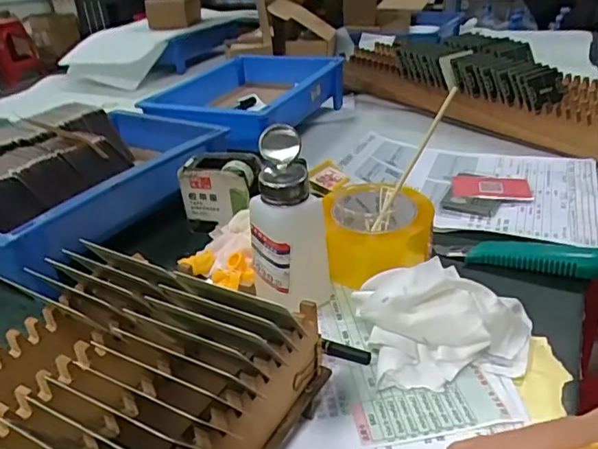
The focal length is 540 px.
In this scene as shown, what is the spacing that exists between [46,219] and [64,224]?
0.050 ft

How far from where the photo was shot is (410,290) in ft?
1.321

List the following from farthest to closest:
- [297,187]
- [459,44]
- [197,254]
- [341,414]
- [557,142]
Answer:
[459,44], [557,142], [197,254], [297,187], [341,414]

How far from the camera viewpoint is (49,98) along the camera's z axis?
3.734ft

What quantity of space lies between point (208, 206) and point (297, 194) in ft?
0.615

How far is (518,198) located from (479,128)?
0.202 meters

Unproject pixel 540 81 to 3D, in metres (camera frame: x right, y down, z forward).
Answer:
(0.318, -0.188, 0.707)

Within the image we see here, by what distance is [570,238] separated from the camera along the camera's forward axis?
535 mm

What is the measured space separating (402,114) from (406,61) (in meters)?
0.092

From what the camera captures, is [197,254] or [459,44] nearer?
[197,254]

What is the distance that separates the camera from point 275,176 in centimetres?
42.5

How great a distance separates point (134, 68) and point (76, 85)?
0.142 m

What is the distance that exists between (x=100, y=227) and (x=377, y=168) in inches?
12.90

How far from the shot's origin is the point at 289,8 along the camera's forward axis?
103.0 centimetres

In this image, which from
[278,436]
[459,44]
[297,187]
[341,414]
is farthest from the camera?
[459,44]

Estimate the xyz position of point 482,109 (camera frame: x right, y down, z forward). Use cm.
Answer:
(25.7, -16.1, 75.5)

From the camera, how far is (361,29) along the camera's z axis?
1.107 m

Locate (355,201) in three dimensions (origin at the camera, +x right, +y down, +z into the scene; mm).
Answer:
(57, -23, 543)

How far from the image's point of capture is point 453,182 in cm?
65.3

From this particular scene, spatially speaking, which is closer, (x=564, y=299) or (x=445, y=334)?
(x=445, y=334)

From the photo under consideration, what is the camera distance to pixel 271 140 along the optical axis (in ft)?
1.392

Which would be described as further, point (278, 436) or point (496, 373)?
point (496, 373)

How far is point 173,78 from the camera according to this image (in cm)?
120.3
